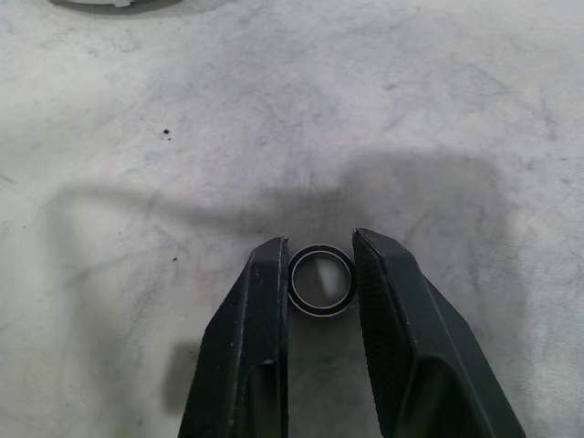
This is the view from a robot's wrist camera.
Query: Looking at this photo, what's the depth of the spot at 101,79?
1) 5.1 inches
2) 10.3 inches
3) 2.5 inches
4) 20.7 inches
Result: 1)
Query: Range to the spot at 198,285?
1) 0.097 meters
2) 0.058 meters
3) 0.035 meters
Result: 1)
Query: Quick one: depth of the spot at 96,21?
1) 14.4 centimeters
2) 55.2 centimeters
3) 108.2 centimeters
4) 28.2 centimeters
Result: 1)
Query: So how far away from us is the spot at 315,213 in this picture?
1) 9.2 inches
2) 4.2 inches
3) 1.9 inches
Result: 2)
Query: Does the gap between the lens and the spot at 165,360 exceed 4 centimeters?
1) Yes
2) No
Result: 1)
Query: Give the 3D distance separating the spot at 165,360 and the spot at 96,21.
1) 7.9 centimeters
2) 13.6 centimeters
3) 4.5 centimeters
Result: 2)
